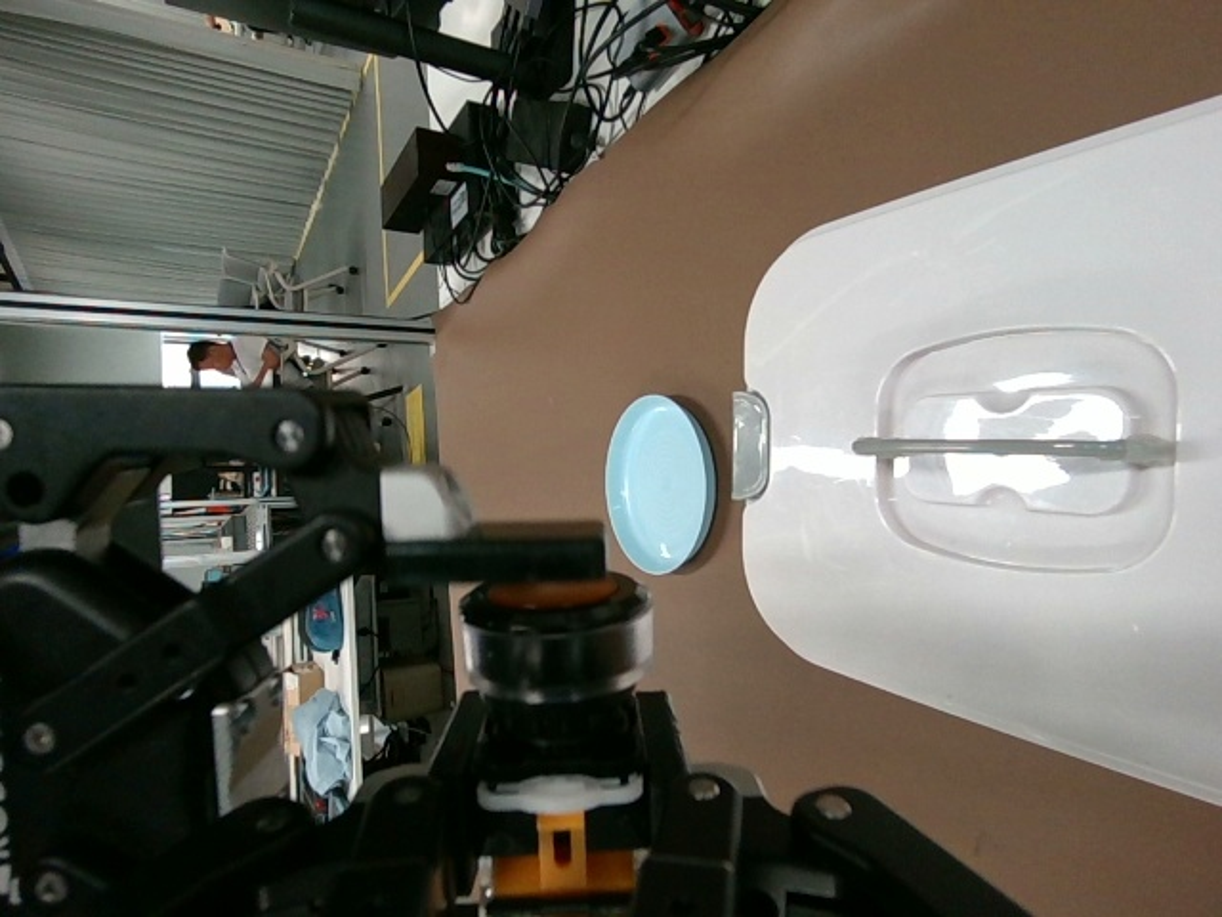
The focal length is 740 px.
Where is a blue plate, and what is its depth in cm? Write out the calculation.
Position in the image: (659, 457)
Edge pixels: (660, 396), (660, 574)
Size in the image = 574 - 396 = 178 px
Real size ≈ 17.8 cm
Depth = focal length × real size / size in the image = 740 × 17.8 / 178 = 74.0 cm
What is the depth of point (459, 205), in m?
1.175
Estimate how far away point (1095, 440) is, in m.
0.274
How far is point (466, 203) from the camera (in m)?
1.156
